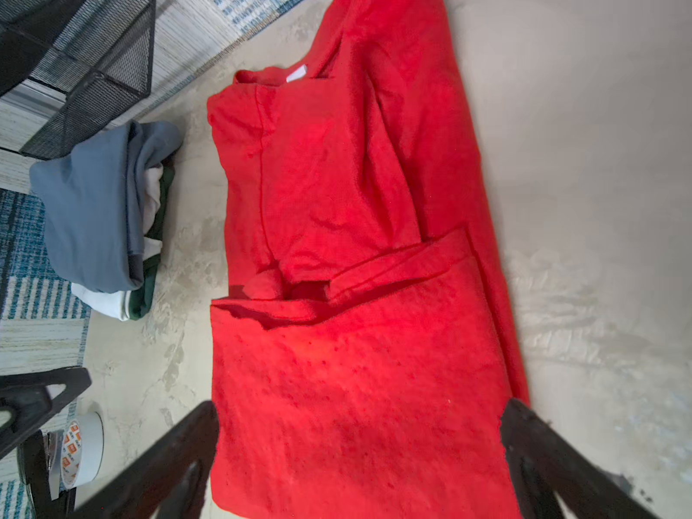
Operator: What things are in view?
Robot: Red garment, folded clothes, black mesh basket, patterned rug, white cup-like object, black gripper
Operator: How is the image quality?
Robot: Evenly lit, mostly clear, slightly soft
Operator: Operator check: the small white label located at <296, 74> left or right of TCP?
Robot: For alignment with the small white label located at <296, 74>, the direction of travel is left.
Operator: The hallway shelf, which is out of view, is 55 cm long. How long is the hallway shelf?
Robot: The hallway shelf is 55 cm long.
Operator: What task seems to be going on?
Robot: The gripper seems to be folding a red garment.
